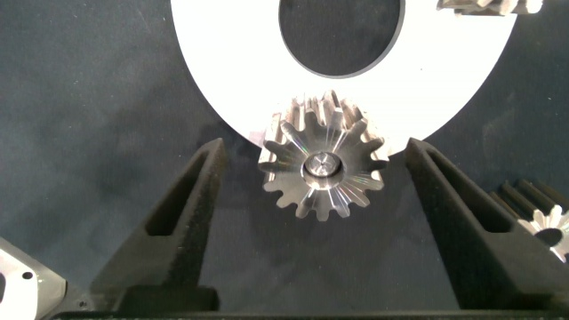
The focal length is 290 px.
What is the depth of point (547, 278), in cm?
6.4
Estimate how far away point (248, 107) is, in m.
0.138
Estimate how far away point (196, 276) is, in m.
0.084
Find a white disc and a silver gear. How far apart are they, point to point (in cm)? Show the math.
White disc: pixel (412, 92), depth ≈ 13.0 cm
Silver gear: pixel (323, 159), depth ≈ 11.5 cm
Difference across the image ≈ 5.2 cm
Depth difference = 13.0 - 11.5 = 1.5 cm
Distance = √(difference across the image² + depth difference²) = √(5.2² + 1.5²) = 5.4 cm
